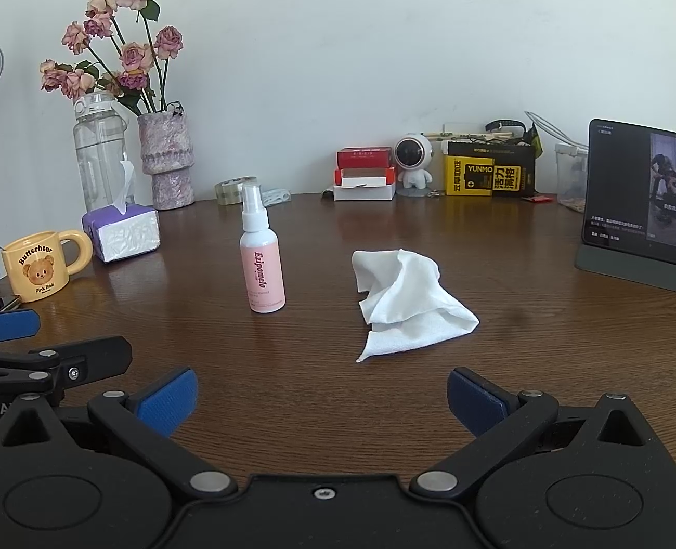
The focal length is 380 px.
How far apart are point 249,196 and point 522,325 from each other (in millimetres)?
255

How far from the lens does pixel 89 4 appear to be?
54.1 centimetres

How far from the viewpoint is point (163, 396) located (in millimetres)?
97

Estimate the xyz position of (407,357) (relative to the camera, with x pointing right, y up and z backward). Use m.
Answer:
(0.051, -0.060, -0.275)

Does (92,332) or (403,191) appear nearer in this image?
(92,332)

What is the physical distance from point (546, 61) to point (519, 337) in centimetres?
72.5

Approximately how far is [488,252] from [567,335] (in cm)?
20.0

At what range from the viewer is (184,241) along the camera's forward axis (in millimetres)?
591

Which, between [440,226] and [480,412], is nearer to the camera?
[480,412]

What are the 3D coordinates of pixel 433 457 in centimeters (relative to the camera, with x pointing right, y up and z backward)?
(5.2, -9.8, -18.7)

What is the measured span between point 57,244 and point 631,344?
0.660m

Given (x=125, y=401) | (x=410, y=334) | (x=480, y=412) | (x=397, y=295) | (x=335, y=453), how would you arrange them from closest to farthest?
(x=125, y=401) < (x=480, y=412) < (x=335, y=453) < (x=410, y=334) < (x=397, y=295)

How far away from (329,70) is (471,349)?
717mm

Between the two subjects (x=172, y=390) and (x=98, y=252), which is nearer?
(x=172, y=390)

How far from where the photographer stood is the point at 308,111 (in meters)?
0.815

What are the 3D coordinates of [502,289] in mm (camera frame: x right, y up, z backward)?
(165, -15, -365)

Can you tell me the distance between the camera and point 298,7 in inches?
28.21

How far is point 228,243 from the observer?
0.560 metres

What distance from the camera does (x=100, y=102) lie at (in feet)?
1.853

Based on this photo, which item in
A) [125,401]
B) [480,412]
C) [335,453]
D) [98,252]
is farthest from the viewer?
[98,252]

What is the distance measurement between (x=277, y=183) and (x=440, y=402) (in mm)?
755

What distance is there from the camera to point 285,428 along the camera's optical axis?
8.48 inches

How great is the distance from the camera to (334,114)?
81.0 centimetres
